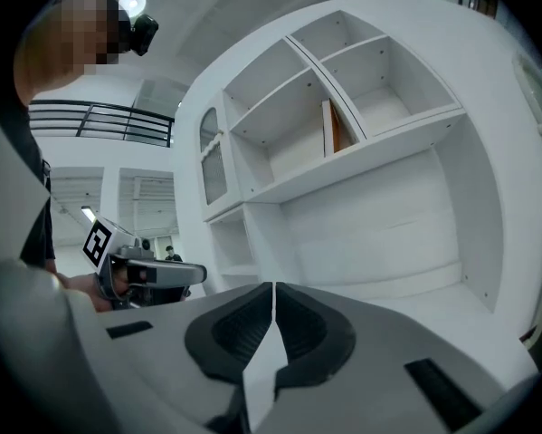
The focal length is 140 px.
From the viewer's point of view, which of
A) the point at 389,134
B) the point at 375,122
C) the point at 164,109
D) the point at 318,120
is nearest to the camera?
the point at 389,134

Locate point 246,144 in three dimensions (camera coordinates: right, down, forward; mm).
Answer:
(-113, -331, 576)

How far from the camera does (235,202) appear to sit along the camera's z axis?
0.486 meters

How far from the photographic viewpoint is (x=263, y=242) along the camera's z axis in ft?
1.641

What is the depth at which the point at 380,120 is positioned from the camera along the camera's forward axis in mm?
374

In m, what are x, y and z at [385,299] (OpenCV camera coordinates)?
(0.442, 0.323, 0.387)

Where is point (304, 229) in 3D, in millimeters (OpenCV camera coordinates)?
(154, 59, 615)

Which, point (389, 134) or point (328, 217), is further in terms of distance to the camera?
point (328, 217)

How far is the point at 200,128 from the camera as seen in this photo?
65.5 cm

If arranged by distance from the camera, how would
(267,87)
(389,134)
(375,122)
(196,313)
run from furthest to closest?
(267,87), (375,122), (389,134), (196,313)

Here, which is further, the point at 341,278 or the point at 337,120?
the point at 341,278

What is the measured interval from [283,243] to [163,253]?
20.467 feet

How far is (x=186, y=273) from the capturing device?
15.6 cm

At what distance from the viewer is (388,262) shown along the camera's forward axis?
40.6cm

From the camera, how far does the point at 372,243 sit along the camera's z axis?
0.446 metres

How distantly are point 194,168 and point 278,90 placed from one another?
4.222ft

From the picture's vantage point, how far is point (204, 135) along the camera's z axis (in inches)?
25.15

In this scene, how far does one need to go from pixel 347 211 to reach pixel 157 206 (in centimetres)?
384.3

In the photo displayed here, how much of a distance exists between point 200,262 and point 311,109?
5.055 ft

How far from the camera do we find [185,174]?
1.486m

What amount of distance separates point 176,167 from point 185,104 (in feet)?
3.911

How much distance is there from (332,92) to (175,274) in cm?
51.5

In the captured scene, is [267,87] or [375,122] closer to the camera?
[375,122]
